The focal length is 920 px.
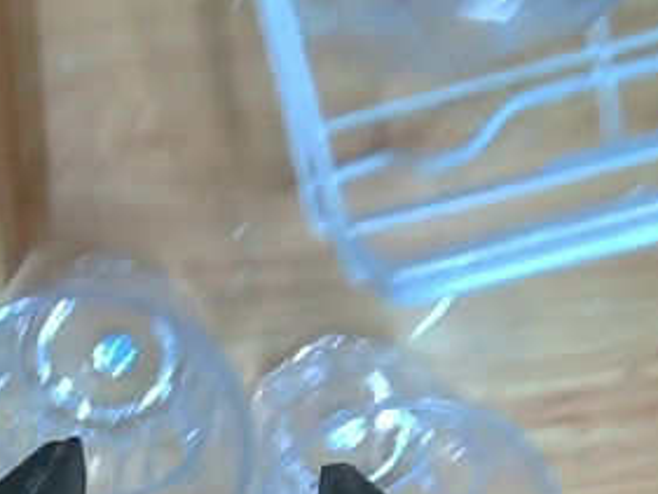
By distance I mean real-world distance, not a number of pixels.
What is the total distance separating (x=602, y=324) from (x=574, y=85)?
0.267 ft

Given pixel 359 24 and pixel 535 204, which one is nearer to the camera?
pixel 359 24

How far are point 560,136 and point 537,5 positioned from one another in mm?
42

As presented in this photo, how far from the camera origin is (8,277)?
0.25m

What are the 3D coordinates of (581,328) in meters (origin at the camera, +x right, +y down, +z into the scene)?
(0.086, 0.029, 0.329)

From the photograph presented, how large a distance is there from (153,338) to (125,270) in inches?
0.98

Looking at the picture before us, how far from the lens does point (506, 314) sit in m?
0.32

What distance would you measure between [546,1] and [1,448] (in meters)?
0.23

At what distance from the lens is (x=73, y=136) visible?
0.29 metres

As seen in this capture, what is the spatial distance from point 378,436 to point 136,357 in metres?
0.09

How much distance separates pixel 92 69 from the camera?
284mm

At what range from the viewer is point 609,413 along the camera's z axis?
0.34 m

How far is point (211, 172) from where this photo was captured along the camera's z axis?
11.68 inches

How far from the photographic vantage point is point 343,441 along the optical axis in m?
0.32

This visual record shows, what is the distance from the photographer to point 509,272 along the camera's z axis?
0.565 ft

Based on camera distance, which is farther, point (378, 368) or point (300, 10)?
point (378, 368)

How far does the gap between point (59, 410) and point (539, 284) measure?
169 mm

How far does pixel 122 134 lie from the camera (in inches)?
11.39

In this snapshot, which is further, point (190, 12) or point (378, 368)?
point (378, 368)

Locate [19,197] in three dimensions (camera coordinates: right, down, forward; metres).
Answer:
(-0.099, -0.016, 0.286)

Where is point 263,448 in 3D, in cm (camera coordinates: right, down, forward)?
(-2.3, 7.1, 31.7)
